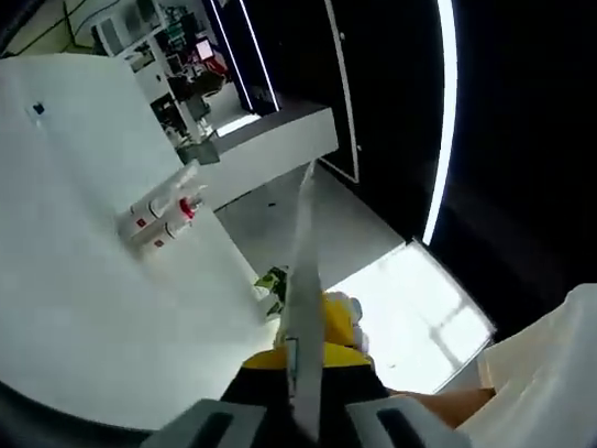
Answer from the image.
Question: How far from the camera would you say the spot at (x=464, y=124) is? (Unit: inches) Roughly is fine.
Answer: 58 in.

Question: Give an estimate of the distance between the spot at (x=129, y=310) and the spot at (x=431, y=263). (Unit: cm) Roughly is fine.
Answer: 303 cm.

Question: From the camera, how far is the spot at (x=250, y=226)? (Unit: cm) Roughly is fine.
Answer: 355 cm.

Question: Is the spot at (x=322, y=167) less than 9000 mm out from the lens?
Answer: Yes.

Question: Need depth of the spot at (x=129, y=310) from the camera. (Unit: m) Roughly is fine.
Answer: 0.25 m.

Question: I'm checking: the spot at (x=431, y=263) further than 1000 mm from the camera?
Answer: Yes.

